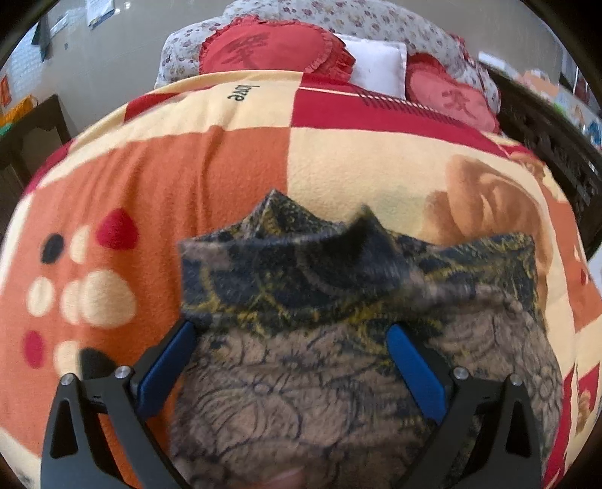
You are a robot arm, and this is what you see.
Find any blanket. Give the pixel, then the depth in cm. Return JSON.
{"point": [226, 169], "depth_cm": 13}
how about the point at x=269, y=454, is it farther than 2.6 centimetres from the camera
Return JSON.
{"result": true}
